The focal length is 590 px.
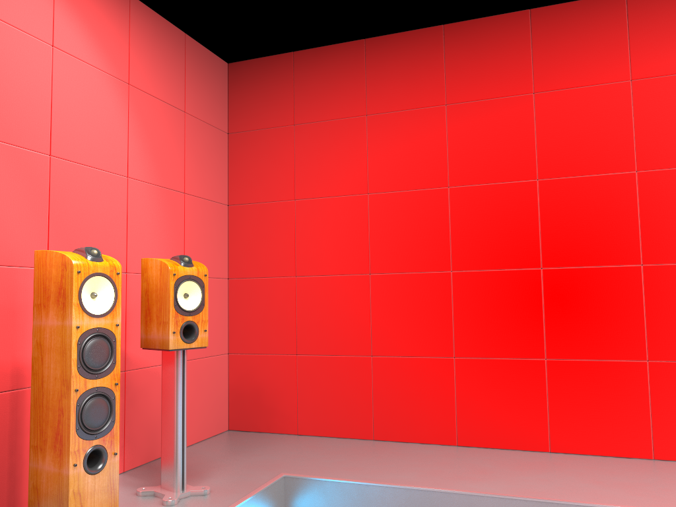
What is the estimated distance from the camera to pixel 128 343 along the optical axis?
300cm

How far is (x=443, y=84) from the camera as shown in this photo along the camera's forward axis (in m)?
3.52

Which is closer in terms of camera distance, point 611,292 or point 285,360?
point 611,292

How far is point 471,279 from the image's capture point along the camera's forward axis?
11.1 feet

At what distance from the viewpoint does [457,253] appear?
11.2 feet

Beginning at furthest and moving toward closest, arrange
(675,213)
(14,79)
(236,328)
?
(236,328) → (675,213) → (14,79)

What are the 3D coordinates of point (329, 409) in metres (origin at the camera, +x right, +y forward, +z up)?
(-0.06, 3.63, -0.97)

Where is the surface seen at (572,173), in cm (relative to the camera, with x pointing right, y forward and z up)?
(130, 323, 44)

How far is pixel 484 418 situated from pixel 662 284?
46.5 inches

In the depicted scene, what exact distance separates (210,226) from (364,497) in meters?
1.93

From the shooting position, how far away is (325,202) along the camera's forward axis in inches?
147

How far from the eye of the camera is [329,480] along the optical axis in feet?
9.06

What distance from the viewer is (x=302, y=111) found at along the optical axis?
3842mm

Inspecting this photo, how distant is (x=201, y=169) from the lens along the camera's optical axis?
3699 millimetres

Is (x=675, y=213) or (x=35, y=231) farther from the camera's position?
(x=675, y=213)

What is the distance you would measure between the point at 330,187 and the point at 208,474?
6.01 ft

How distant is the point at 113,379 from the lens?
7.02 feet

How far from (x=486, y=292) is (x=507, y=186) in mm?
616

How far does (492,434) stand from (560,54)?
2173mm

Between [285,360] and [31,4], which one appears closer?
[31,4]

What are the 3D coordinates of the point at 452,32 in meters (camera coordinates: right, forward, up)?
(0.69, 3.52, 1.33)

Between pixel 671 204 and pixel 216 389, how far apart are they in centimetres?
284

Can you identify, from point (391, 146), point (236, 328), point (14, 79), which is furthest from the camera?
point (236, 328)
